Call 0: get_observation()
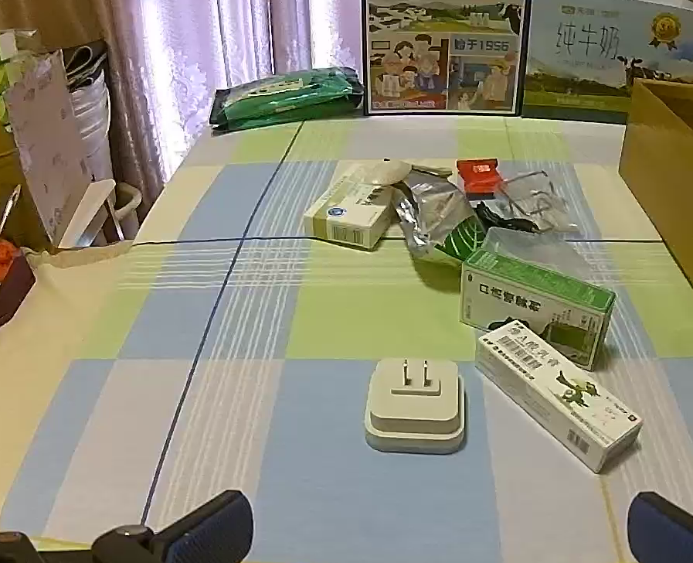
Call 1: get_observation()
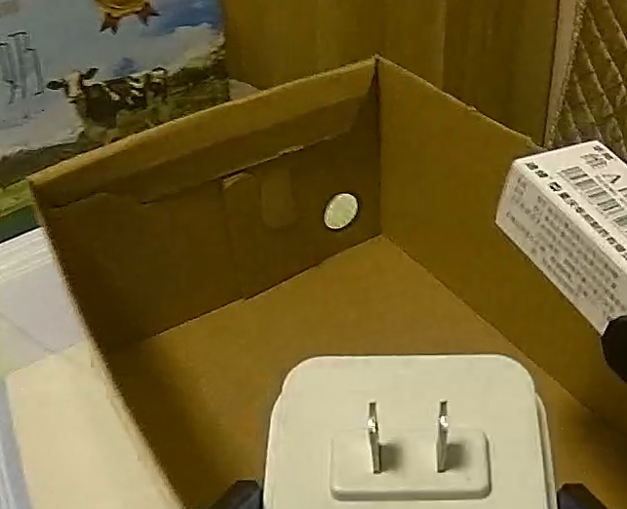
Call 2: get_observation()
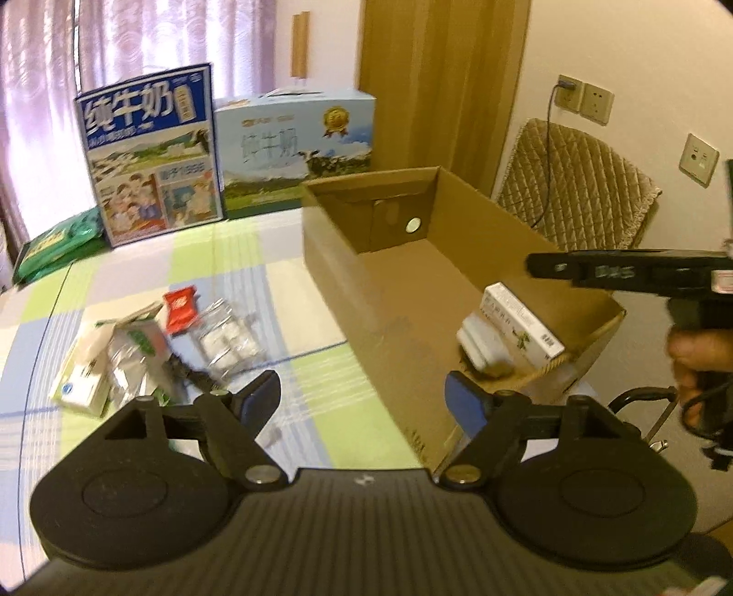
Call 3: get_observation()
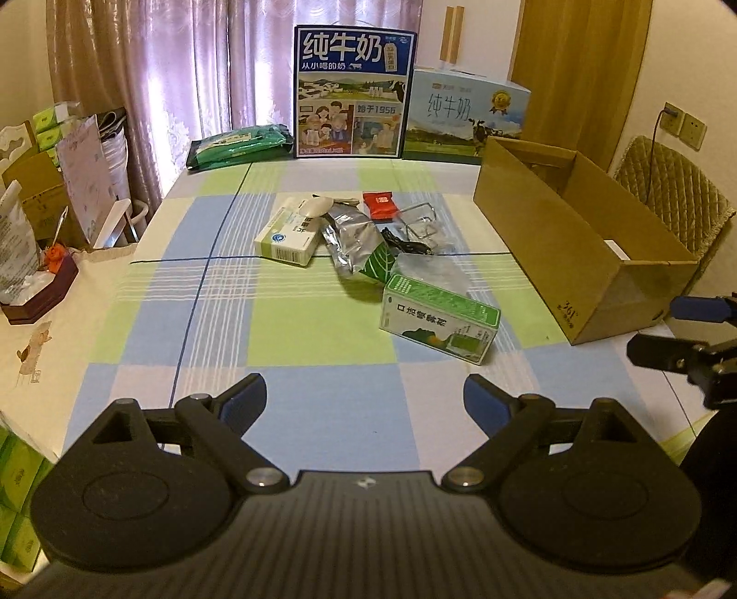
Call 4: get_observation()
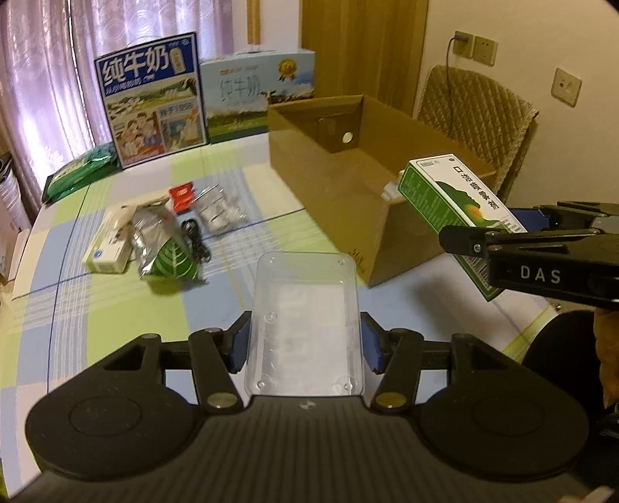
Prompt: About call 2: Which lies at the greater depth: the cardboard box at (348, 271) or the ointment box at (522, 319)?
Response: the ointment box

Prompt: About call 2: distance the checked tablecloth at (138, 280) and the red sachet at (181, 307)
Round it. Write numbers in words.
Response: thirteen centimetres

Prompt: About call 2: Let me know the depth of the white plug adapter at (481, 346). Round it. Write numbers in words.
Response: thirty-three centimetres

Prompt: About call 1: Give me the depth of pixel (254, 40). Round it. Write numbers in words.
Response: seventy-one centimetres

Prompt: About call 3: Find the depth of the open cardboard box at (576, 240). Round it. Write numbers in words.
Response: thirty-four centimetres

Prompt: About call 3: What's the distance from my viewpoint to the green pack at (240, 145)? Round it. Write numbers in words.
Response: sixty centimetres

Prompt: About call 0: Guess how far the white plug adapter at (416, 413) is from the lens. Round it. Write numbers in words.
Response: thirty-five centimetres

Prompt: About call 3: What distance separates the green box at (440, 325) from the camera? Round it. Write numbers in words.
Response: thirty-two centimetres

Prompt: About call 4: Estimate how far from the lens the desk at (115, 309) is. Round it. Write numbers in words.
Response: thirty-one centimetres

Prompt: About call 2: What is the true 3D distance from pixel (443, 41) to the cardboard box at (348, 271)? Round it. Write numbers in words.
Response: sixty-seven centimetres

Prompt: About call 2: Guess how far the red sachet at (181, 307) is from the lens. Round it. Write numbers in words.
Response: thirty-eight centimetres

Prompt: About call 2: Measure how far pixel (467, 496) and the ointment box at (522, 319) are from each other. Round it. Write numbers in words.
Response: thirty-six centimetres

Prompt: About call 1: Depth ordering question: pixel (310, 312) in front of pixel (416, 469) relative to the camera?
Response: nope

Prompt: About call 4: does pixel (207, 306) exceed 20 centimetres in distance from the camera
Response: yep

